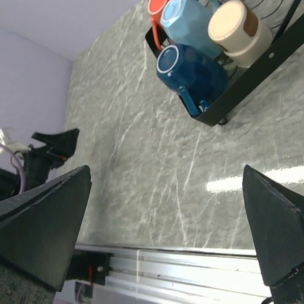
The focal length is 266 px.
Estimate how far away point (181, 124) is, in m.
0.557
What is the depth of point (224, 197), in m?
0.443
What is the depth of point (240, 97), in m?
0.430
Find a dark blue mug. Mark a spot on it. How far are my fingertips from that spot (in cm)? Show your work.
Where the fingertips would meet: pixel (165, 173), depth ≈ 14.9 cm
Dark blue mug: pixel (189, 71), depth ≈ 40.8 cm
Forward = object depth − fingertip depth = 40.8 − 14.9 = 25.9 cm
Right of the fingertips ≈ 2.9 cm
Down from the fingertips ≈ -12.5 cm
Distance = √(forward² + right² + down²) = √(25.9² + 2.9² + (-12.5)²) = 28.9 cm
